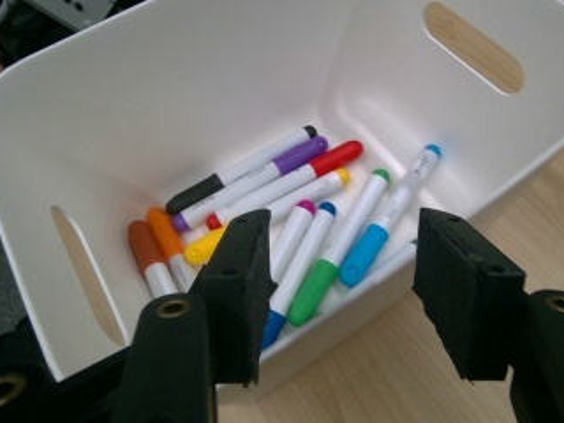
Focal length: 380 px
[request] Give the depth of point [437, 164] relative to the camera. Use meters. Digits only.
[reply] 0.286
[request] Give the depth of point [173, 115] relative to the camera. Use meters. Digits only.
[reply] 0.256
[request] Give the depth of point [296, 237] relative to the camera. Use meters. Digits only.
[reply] 0.270
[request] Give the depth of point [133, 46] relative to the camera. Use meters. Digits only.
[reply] 0.210
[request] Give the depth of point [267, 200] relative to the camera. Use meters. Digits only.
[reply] 0.288
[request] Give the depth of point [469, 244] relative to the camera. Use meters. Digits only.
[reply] 0.078
